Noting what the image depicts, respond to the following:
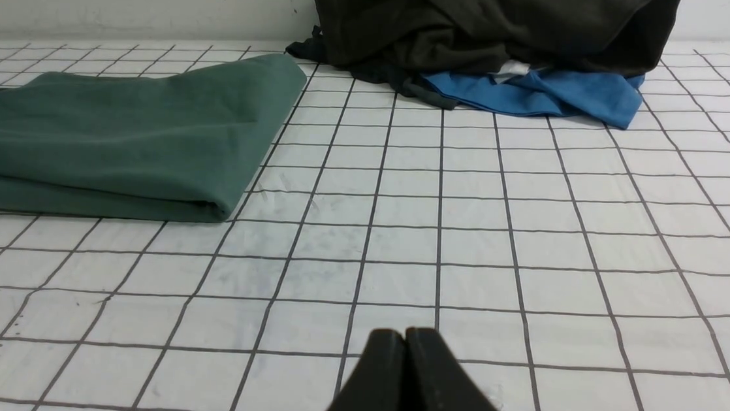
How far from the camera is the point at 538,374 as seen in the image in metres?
0.29

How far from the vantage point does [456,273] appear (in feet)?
1.19

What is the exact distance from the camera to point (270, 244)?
39.4cm

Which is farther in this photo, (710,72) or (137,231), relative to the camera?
(710,72)

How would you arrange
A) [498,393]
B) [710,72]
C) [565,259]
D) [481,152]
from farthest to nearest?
[710,72]
[481,152]
[565,259]
[498,393]

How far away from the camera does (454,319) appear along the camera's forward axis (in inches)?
12.94

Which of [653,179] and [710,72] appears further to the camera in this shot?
[710,72]

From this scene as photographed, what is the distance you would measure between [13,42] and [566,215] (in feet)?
2.43

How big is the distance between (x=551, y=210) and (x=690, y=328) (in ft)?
0.42

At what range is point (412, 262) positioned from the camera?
0.37m

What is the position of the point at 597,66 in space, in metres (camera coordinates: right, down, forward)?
(0.226, -0.135, 0.574)

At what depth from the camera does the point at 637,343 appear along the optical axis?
30.7cm

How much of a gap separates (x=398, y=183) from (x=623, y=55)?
0.29 metres

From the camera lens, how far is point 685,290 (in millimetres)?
338

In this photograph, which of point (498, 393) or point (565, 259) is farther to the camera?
point (565, 259)

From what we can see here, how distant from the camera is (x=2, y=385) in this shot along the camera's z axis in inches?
11.83

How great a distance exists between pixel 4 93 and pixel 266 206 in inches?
10.86

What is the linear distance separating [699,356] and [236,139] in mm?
339

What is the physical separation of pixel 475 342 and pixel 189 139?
0.26 meters

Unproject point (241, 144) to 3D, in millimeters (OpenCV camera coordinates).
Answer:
(-94, -47, 458)

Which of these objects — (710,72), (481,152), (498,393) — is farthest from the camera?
(710,72)

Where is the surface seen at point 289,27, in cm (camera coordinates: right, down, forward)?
(-9.2, -21.9, 73.9)

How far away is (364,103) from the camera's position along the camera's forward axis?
58.9 cm
